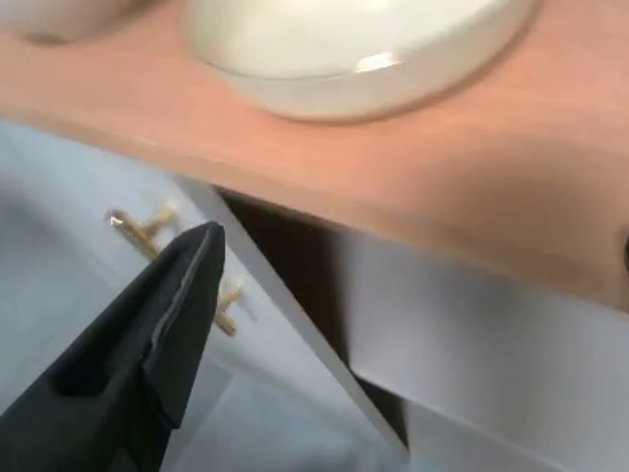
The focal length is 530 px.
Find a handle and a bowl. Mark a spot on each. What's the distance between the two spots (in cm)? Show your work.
Handle: pixel (140, 232), depth ≈ 33.2 cm
Bowl: pixel (337, 42), depth ≈ 21.7 cm
Gap in the image plane ≈ 15.4 cm
Depth gap = 33.2 − 21.7 = 11.5 cm
Total distance = √(gap in the image plane² + depth gap²) = √(15.4² + 11.5²) = 19.2 cm
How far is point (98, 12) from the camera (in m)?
0.264
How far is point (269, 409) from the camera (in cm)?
98.7
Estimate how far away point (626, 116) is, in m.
0.160
